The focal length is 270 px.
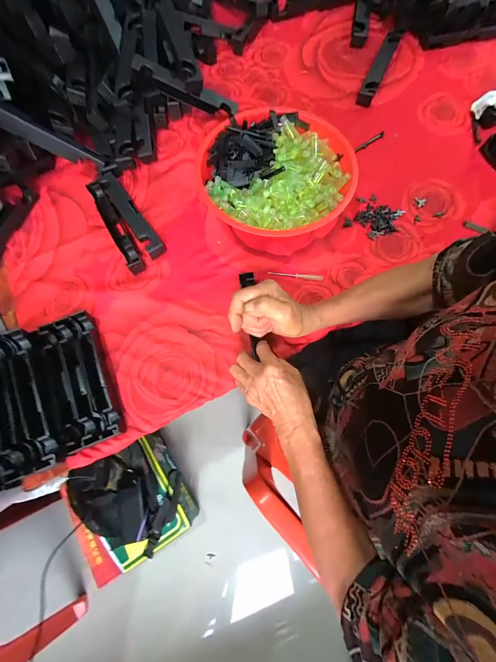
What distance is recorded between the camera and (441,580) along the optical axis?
0.168 m

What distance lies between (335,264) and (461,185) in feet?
0.946

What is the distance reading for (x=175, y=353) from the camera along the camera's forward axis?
0.420 meters

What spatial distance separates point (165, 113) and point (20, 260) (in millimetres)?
404

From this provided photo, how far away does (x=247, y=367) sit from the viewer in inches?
13.87

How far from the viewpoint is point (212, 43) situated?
634 mm

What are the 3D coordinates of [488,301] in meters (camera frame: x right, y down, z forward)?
(0.212, -0.025, 0.246)

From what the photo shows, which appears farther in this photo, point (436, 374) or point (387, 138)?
point (387, 138)

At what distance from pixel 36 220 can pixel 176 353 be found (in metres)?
0.386

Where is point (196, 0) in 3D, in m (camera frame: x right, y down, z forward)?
(-0.112, -0.699, 0.599)

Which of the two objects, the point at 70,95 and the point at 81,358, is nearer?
the point at 81,358

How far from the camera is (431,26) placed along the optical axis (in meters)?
0.602

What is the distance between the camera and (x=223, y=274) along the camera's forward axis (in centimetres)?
46.0

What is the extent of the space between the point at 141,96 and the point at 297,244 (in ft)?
1.382

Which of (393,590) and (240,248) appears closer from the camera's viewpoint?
(393,590)

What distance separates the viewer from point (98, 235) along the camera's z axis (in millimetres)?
492

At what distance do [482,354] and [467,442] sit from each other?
71 millimetres

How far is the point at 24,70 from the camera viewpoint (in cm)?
46.6

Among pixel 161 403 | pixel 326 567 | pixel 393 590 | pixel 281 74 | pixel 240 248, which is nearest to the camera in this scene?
pixel 393 590

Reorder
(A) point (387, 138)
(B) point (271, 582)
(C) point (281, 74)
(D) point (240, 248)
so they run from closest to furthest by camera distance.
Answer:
(D) point (240, 248) < (A) point (387, 138) < (C) point (281, 74) < (B) point (271, 582)

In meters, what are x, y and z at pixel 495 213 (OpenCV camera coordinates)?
(0.440, -0.208, 0.503)

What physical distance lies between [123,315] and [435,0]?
872 millimetres

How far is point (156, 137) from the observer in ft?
1.817
